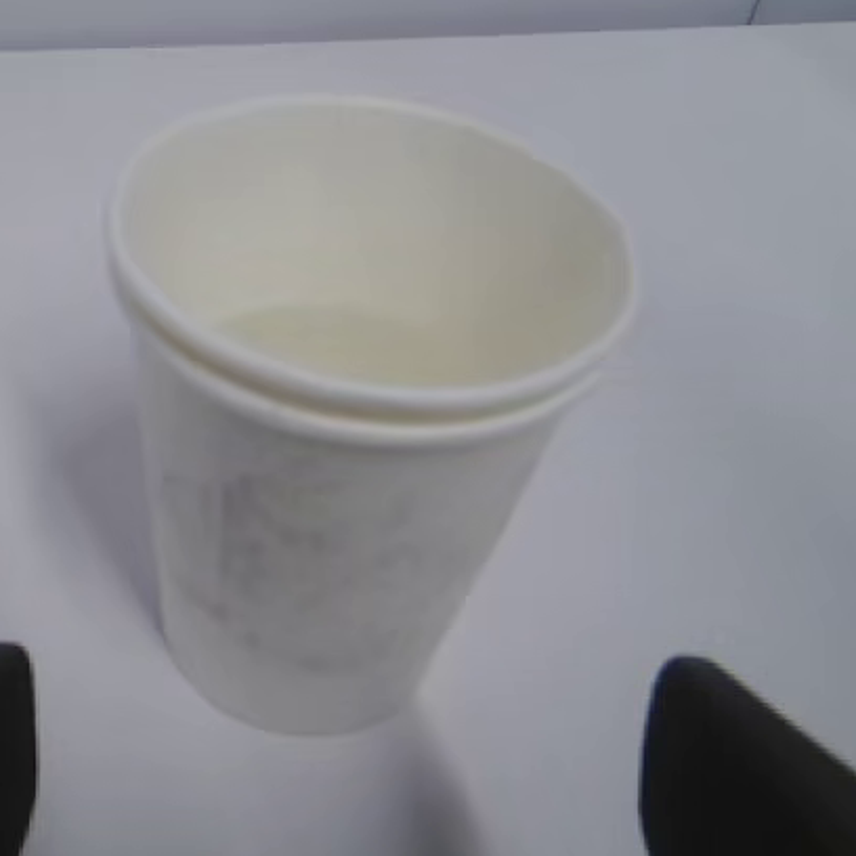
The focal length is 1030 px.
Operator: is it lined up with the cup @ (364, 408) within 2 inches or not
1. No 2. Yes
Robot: 2.
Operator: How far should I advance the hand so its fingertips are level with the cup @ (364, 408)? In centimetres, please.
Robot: 0.7 centimetres
